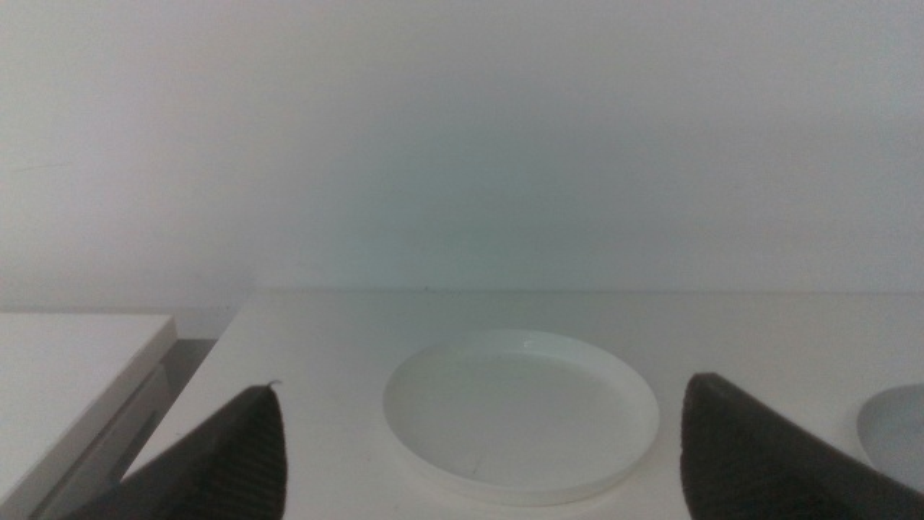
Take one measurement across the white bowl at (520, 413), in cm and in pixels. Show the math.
True size ≈ 18.0 cm
Opposite edges: (386, 418), (659, 418)
Size in pixels = 659 − 386 = 273 px
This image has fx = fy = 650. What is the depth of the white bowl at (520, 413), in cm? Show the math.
Distance = focal length × true size / size in pixels = 650 × 18.0 / 273 = 42.9 cm
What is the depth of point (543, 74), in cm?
57.9
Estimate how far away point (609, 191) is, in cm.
62.1
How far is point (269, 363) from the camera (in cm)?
53.2
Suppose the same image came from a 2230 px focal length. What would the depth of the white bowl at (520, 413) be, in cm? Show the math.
Distance = focal length × true size / size in pixels = 2230 × 18.0 / 273 = 147.0 cm
